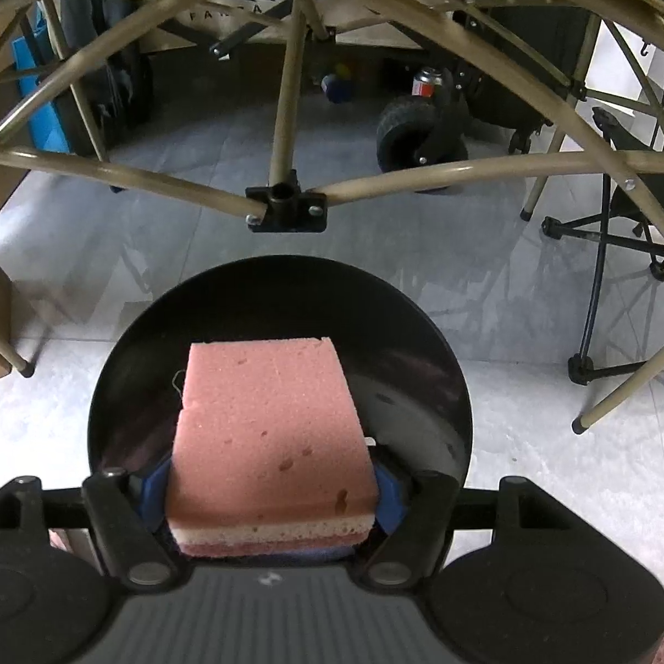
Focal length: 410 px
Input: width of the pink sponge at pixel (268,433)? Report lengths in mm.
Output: ~63 mm.
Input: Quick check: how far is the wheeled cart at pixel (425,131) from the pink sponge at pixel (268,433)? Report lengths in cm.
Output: ~65.3 cm.
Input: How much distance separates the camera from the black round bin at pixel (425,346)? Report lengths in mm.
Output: ~246 mm.
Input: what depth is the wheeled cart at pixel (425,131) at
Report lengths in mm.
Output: ~578 mm.
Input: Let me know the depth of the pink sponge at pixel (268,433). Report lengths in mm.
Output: ~133 mm.
